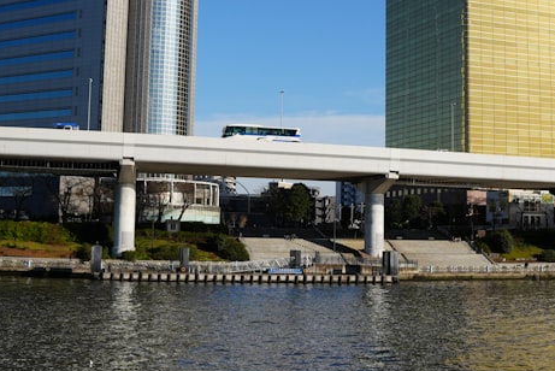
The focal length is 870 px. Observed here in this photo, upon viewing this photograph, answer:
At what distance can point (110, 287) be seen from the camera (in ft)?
249

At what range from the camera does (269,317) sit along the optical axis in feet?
184

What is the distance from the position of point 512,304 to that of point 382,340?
80.8 feet

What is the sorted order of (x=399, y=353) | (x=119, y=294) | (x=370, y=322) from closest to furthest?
(x=399, y=353) < (x=370, y=322) < (x=119, y=294)

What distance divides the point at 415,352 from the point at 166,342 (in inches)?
487

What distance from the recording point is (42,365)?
3776cm

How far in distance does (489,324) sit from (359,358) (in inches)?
636

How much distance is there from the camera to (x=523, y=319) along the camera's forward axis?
57.3m

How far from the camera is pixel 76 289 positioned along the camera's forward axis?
72649mm

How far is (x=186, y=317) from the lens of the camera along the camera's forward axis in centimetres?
5524

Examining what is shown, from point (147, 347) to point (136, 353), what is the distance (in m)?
1.77

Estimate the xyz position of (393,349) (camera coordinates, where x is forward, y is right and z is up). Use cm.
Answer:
(4349, 572, -806)

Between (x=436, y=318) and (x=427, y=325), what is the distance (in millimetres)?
3987

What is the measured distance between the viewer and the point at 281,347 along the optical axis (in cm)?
4349

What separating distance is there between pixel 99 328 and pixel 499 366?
2243 cm

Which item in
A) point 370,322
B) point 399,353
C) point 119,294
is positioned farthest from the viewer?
point 119,294

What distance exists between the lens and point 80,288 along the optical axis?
73844 mm

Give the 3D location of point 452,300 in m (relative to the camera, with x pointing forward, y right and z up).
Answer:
(70.18, 14.00, -9.17)

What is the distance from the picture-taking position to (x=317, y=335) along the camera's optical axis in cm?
4830

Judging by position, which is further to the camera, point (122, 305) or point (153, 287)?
point (153, 287)

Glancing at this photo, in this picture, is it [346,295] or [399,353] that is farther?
[346,295]

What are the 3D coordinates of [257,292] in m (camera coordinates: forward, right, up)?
(75.06, -1.69, -9.00)
